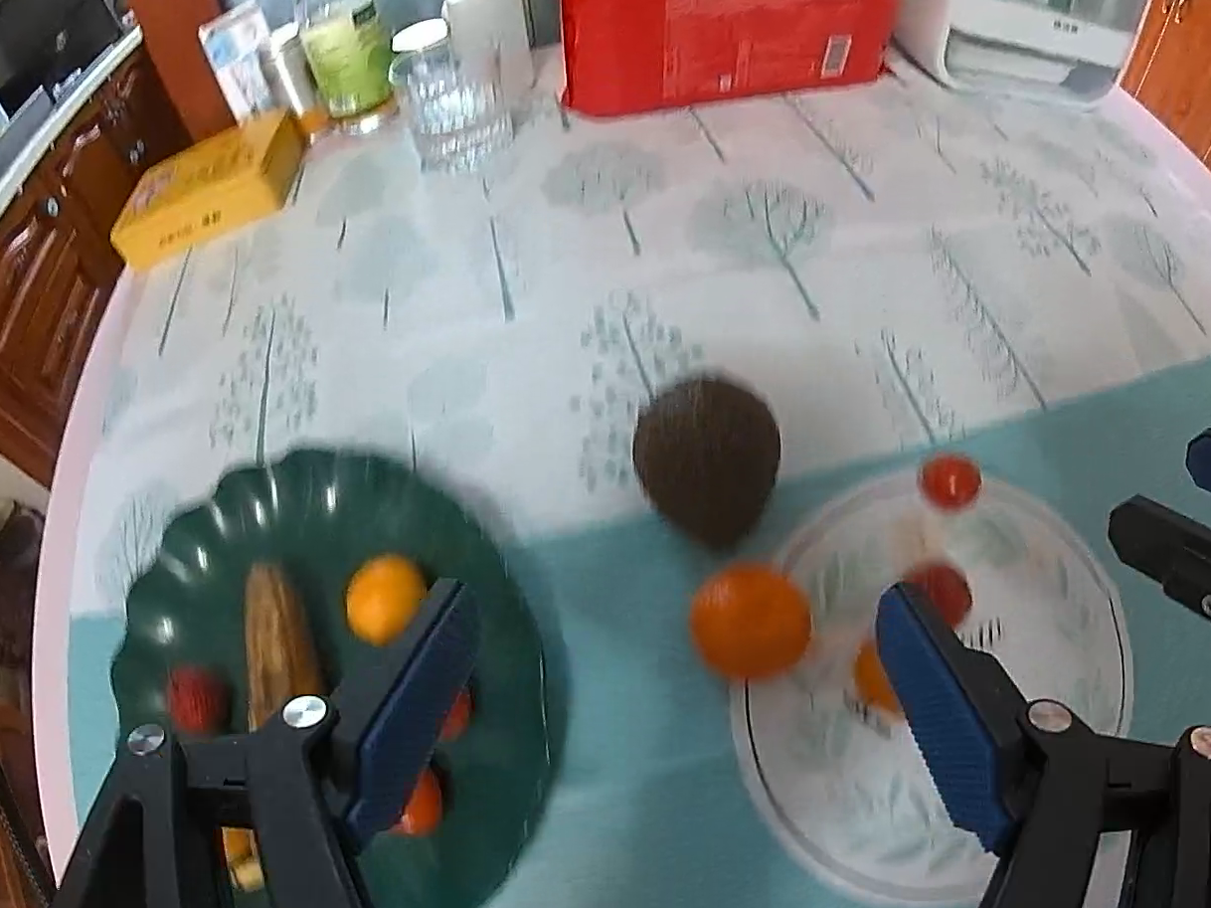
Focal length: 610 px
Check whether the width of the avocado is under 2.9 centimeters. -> no
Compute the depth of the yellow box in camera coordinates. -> 36.4 centimeters
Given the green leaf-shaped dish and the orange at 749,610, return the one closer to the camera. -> the orange
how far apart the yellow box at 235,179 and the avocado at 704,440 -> 43.1 centimeters
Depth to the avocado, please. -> 23.3 centimeters
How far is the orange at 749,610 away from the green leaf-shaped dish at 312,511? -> 20.9 centimeters
